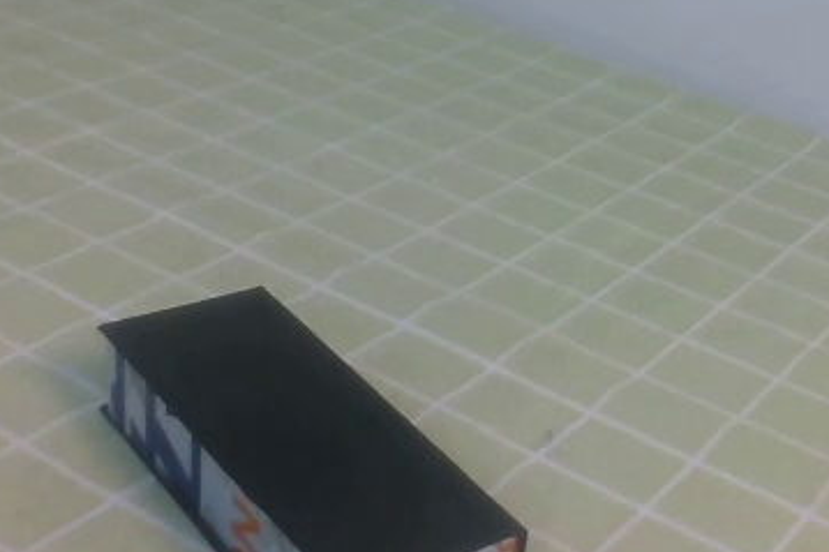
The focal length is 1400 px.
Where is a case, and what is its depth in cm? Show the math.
Position in the image: (305, 465)
Endpoints: (214, 545), (388, 404)
Size in the image = √((388 - 214)² + (545 - 404)²) = 224 px
Physical size ≈ 7.4 cm
Depth = focal length × physical size / size in the image = 1400 × 7.4 / 224 = 46.2 cm
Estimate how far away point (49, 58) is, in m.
0.85
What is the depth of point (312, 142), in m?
0.80
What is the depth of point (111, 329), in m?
0.51
